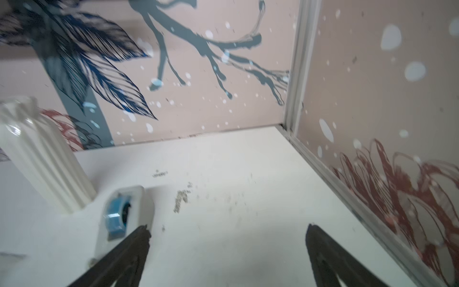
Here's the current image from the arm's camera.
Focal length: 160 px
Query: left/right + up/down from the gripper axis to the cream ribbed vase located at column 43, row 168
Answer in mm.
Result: The gripper should go 274 mm to the left and 51 mm down.
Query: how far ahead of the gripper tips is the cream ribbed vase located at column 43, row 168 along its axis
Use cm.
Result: Approx. 13.2 cm.
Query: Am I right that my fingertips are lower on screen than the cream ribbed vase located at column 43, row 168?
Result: Yes.
